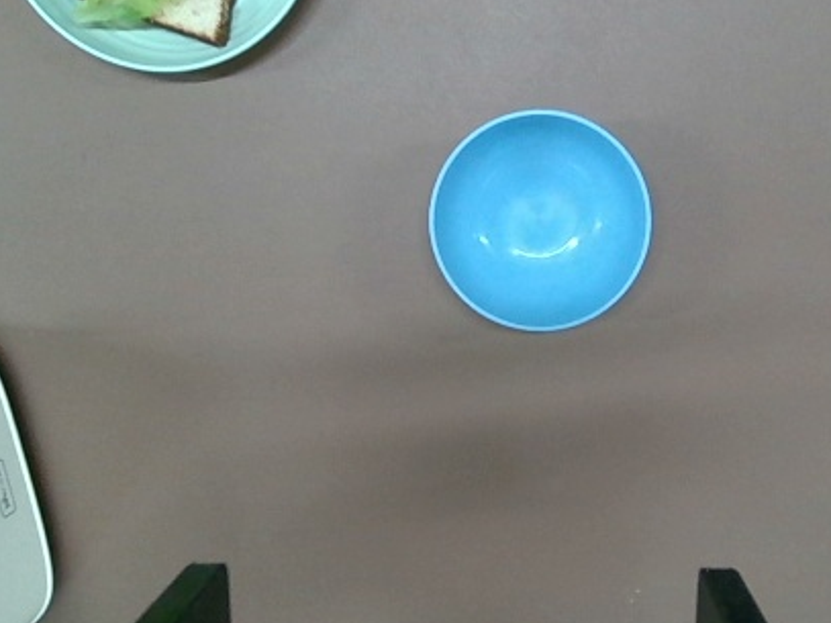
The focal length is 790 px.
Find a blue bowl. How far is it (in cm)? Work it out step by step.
Pixel: (540, 207)
Endpoints: (429, 220), (650, 220)
Apparent size = 650 - 429 = 221 px
Physical size ≈ 14.0 cm
Distance from the camera = focal length · physical size / apparent size = 790 · 14.0 / 221 = 50.0 cm
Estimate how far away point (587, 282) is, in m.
0.522
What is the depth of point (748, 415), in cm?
55.5
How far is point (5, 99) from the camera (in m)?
0.510
